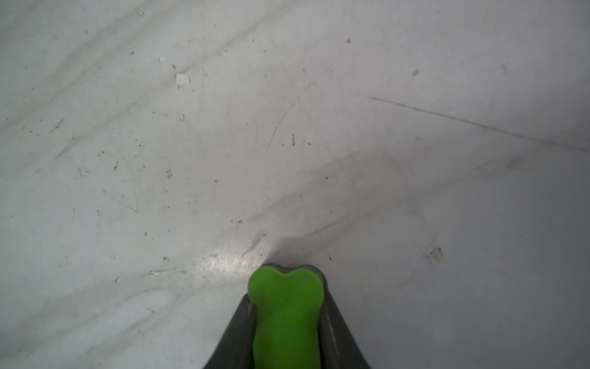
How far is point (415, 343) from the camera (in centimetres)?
9.7

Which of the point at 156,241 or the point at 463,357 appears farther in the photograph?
the point at 156,241

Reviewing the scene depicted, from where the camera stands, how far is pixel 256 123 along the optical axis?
104 mm

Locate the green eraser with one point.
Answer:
(283, 285)

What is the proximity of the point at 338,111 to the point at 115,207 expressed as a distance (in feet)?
0.443

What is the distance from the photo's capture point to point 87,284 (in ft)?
0.407

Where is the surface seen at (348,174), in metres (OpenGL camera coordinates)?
(0.025, 0.004, -0.098)

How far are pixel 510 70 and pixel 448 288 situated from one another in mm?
88

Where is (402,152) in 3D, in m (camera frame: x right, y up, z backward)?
(0.048, 0.013, -0.095)

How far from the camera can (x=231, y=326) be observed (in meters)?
0.071

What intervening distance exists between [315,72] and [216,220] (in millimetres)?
85

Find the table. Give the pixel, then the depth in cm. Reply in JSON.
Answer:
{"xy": [190, 126], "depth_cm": 10.9}

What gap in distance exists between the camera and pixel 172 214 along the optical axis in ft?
0.370

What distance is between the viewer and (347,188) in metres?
0.099

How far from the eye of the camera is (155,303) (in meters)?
0.117

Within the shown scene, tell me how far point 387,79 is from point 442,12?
0.032 m

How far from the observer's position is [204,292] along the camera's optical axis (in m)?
0.112

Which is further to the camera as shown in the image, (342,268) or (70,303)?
(70,303)
